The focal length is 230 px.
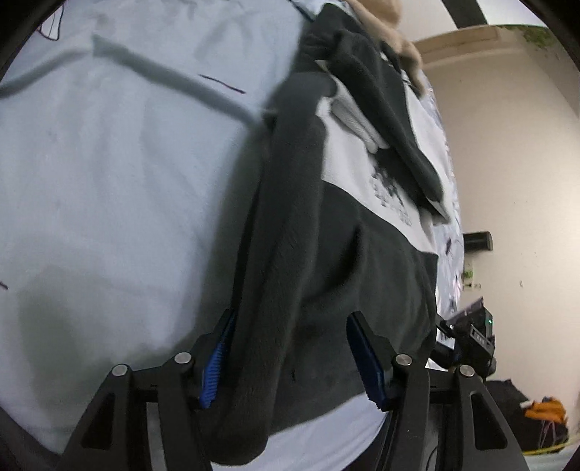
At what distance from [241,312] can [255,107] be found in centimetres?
14.9

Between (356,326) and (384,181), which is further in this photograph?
(384,181)

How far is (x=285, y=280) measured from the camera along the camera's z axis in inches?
4.01

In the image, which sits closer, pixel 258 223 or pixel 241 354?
pixel 241 354

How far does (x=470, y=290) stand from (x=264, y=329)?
2.003 m

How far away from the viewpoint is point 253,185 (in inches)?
5.95

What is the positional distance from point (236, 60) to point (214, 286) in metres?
0.181

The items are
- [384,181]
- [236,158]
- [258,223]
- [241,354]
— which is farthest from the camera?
[384,181]

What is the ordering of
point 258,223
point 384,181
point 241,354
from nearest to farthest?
1. point 241,354
2. point 258,223
3. point 384,181

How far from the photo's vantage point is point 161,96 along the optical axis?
0.110 metres

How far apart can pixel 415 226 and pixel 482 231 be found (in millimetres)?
1742

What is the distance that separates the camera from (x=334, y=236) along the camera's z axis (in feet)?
0.550

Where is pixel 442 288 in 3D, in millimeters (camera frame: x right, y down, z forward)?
(404, 132, 491)

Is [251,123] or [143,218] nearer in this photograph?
[143,218]

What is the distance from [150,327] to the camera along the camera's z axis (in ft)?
0.315

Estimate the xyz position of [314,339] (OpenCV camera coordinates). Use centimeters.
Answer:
(1.6, 6.8, 13.8)

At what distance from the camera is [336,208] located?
176 mm

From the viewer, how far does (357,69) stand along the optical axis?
0.177 meters

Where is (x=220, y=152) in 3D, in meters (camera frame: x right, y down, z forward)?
(-0.045, -0.054, 0.136)

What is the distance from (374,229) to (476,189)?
80.08 inches

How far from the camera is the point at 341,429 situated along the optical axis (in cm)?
18.3

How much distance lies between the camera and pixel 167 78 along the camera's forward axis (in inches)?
4.38

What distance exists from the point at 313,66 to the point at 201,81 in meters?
0.142
